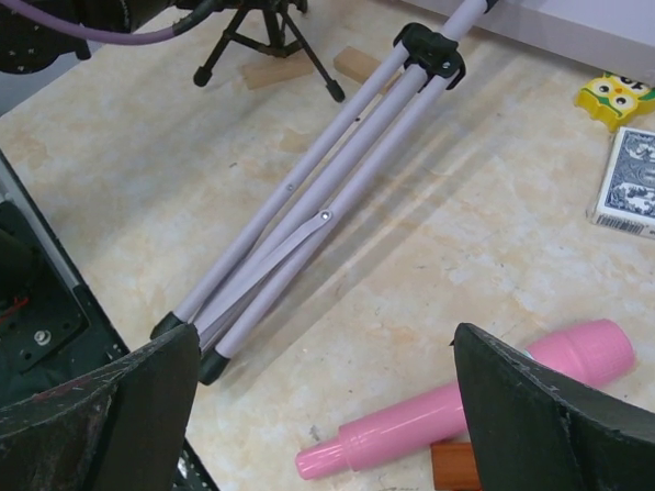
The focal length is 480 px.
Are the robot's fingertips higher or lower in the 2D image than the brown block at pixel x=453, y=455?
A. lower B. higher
B.
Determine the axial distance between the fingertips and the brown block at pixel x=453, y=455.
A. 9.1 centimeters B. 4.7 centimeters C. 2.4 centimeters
C.
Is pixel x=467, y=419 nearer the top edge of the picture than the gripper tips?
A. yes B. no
B.
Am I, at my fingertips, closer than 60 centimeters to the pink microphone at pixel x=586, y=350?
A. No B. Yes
B.
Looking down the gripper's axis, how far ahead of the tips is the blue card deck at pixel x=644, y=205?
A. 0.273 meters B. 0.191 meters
B.
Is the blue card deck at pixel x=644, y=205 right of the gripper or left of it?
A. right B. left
A.
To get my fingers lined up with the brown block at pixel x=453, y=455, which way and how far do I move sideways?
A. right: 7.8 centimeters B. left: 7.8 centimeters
A.
